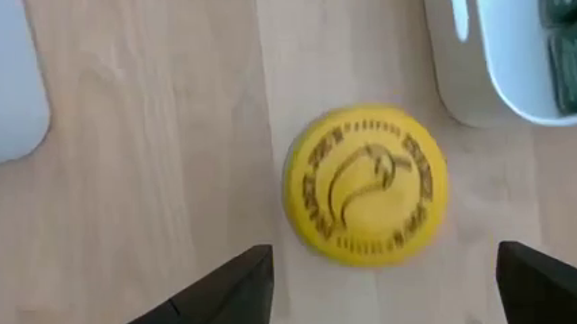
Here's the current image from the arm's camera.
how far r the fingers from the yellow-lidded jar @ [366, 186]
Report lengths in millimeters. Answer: about 24 mm
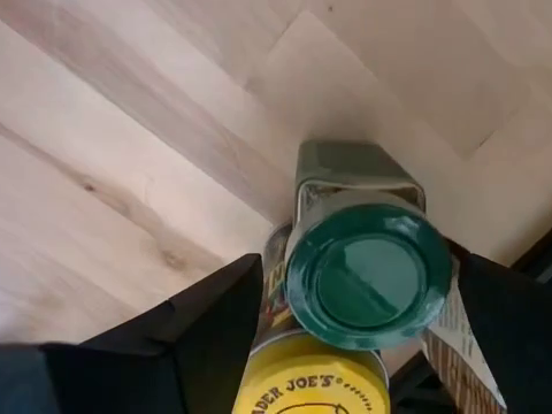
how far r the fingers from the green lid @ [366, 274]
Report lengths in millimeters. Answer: about 14 mm
